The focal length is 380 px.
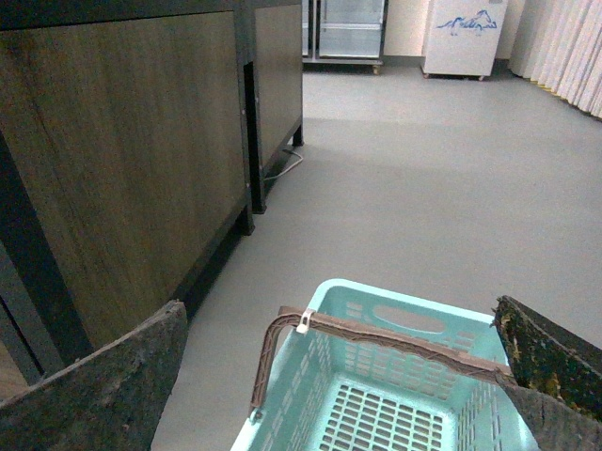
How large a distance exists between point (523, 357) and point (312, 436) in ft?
1.869

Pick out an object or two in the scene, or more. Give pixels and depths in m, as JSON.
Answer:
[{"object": "dark wooden cabinet", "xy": [122, 169], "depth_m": 0.497}]

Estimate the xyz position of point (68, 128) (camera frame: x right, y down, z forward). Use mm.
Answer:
(-249, -110, 398)

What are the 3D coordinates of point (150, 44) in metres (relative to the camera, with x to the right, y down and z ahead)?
(-0.217, -0.270, 0.540)

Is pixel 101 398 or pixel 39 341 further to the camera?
pixel 39 341

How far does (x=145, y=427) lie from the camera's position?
0.267 feet

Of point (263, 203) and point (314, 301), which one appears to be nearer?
point (314, 301)

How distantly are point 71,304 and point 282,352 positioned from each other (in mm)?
248

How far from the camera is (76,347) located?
0.430m

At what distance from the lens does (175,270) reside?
665 millimetres

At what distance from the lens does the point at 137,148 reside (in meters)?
0.528

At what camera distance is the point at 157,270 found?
60.5 centimetres

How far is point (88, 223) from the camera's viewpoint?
17.31 inches

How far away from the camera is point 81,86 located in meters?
0.413

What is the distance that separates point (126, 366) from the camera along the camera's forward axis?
0.076 metres

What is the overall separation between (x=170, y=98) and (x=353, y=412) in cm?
59.4

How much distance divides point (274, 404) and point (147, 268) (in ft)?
0.952

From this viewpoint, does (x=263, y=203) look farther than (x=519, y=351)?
Yes
